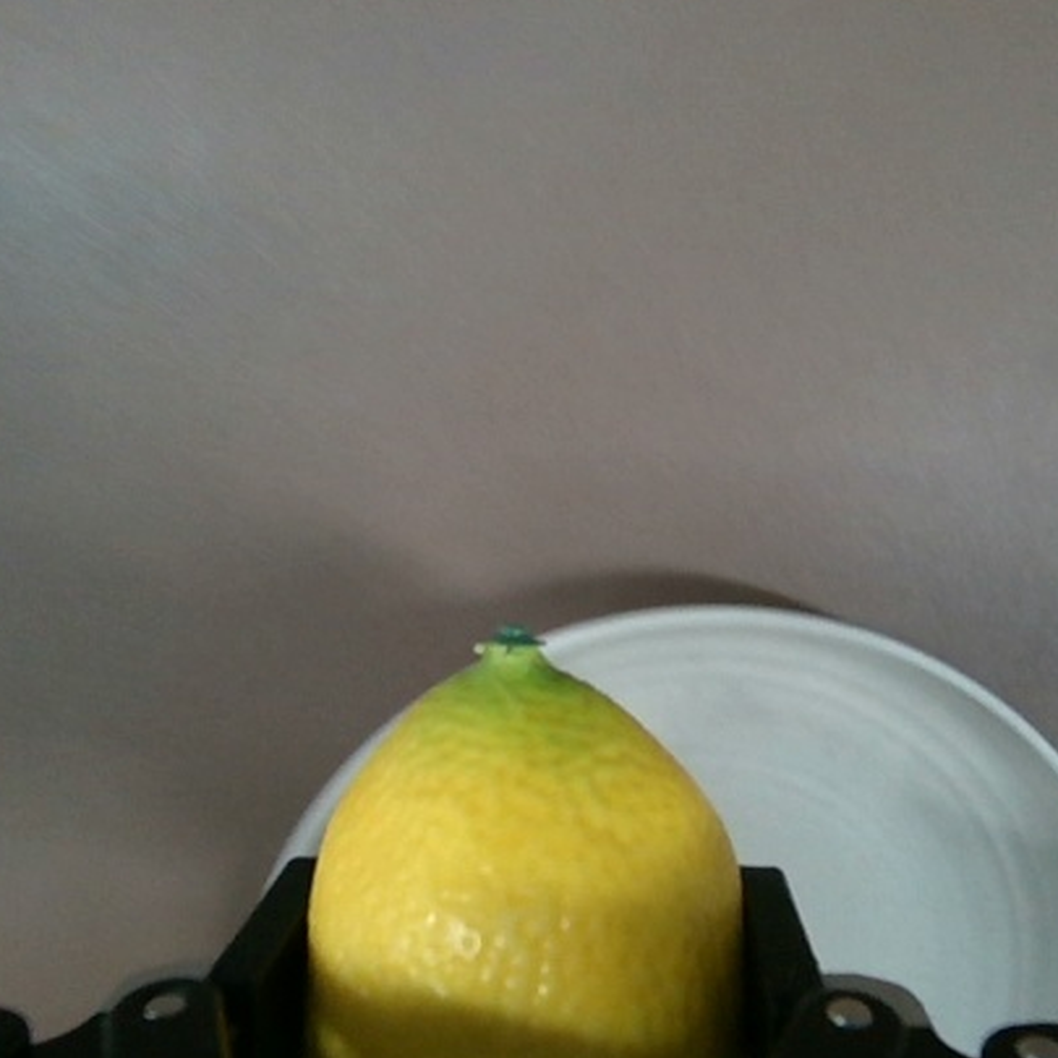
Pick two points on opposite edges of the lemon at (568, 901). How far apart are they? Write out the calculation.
Actual size ≈ 5.7 cm
Endpoints: (312, 901), (737, 901)
Apparent size = 737 − 312 = 425 px
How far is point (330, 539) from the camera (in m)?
0.220
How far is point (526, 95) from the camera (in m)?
0.207
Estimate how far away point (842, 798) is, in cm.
22.6
